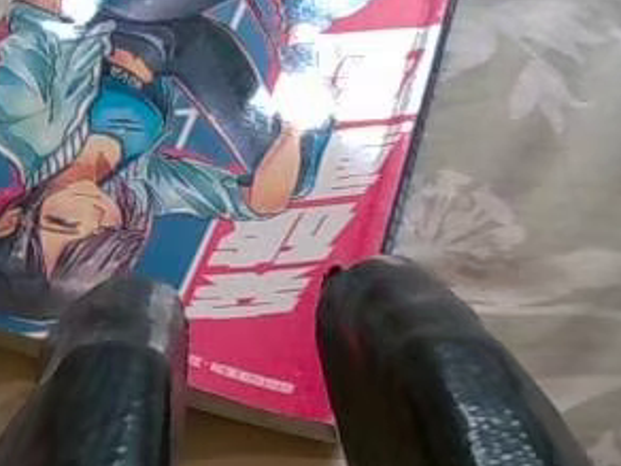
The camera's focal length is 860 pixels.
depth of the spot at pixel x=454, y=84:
30.7 cm
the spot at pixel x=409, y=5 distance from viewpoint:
32.0 cm
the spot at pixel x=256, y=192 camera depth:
26.8 cm
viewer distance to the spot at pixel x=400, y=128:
28.6 cm
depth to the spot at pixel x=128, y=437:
6.3 cm
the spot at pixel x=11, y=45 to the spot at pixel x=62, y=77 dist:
2.1 cm
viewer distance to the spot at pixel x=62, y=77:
28.6 cm
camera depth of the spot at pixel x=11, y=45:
28.7 cm
